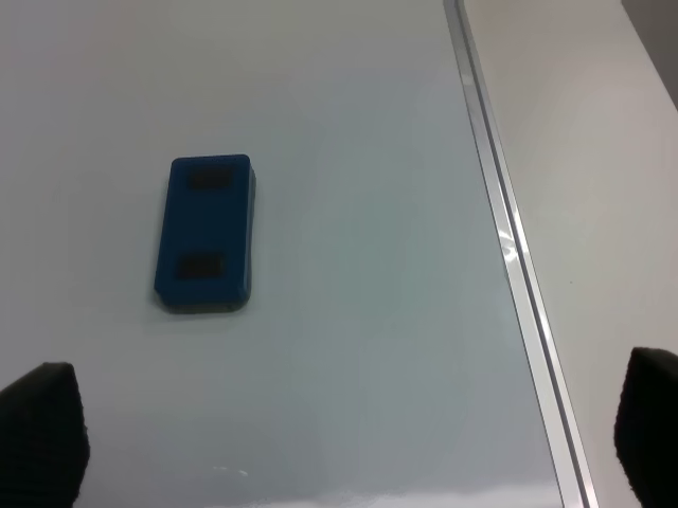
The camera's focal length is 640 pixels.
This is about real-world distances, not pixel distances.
range the spot at (571, 197) to the spot at (328, 89) ... 20.6 cm
camera-nearest of the spot at (328, 89) and the spot at (178, 176) ... the spot at (178, 176)
depth margin the spot at (69, 49) over the spot at (403, 131) ... 8.4 cm
nearer item, the spot at (571, 197) vs the spot at (501, 70) ... the spot at (571, 197)
the spot at (523, 44) z distance from camera ... 53.3 cm
the spot at (178, 176) distance from the spot at (501, 70) ... 27.0 cm
